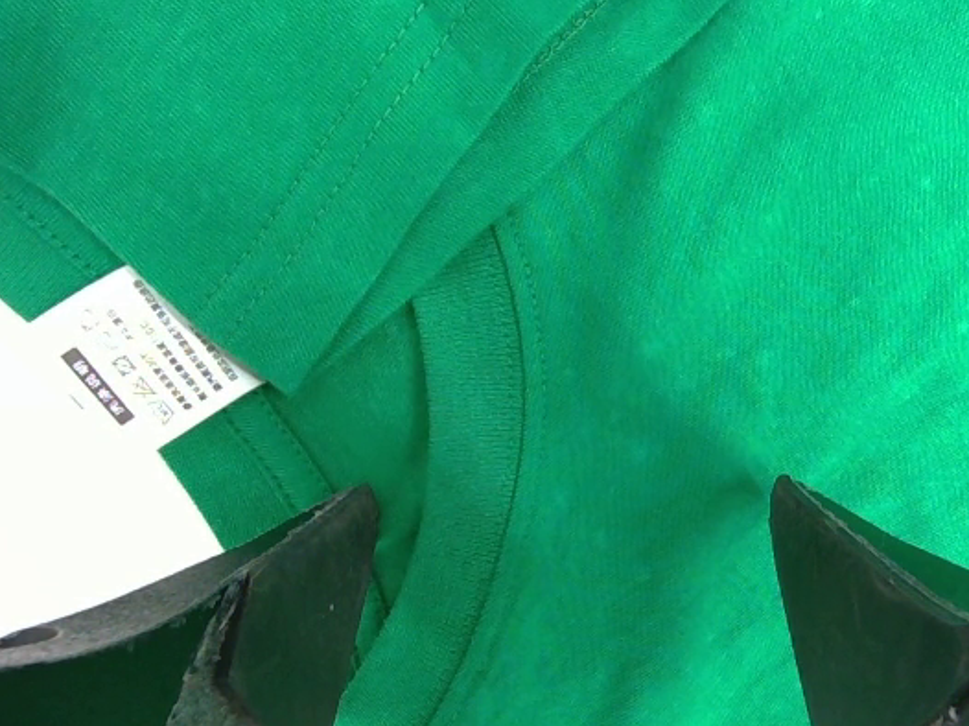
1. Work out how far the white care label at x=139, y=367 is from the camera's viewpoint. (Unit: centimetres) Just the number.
13.8
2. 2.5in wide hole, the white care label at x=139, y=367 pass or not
yes
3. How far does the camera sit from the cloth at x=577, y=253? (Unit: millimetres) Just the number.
137
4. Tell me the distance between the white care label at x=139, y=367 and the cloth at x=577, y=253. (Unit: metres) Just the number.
0.087
